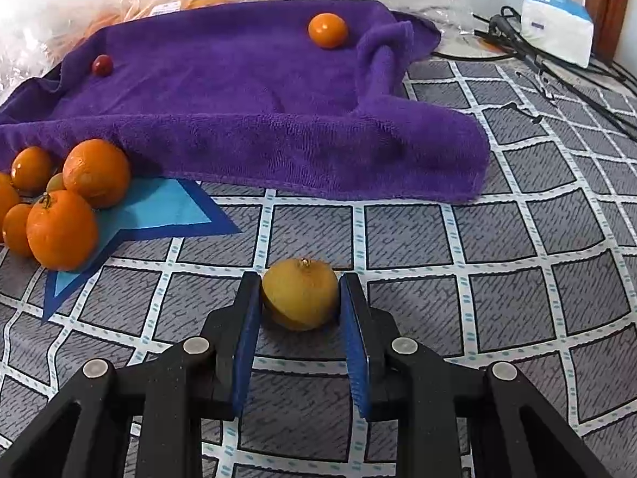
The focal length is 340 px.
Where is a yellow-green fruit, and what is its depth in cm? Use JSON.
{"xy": [300, 293], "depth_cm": 10.5}
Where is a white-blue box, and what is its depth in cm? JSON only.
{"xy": [557, 25], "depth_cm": 24.4}
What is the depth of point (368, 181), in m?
0.153
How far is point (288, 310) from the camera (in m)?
0.104
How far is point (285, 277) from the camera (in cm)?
10.8
